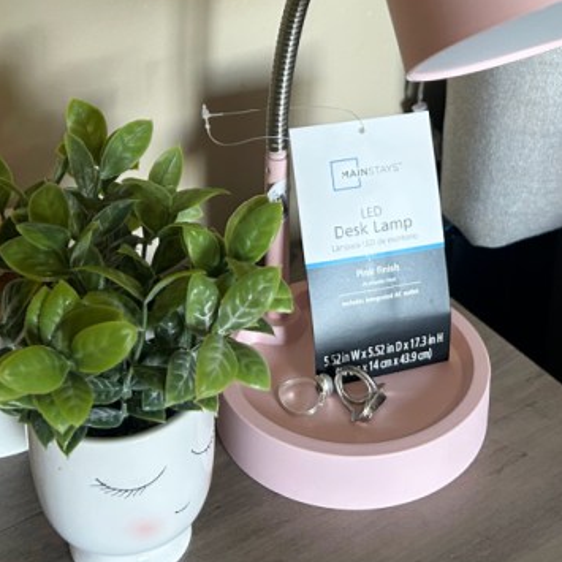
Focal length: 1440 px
Check: the product hang tag @ [372, 243] nearer than 1 metre to camera? Write 1 for yes and 0 for no.
=> 1
Depth estimate for the flexible gooseneck lamp arm @ [298, 13], please. Answer in m.
=> About 0.735 metres
Pick the nearer of the face planter @ [127, 496] and pixel [64, 37].
=> The face planter @ [127, 496]
Report the point-to-point distance between the flexible gooseneck lamp arm @ [298, 13] and the face planter @ [127, 496]. Answer in m.
=> About 0.251 metres
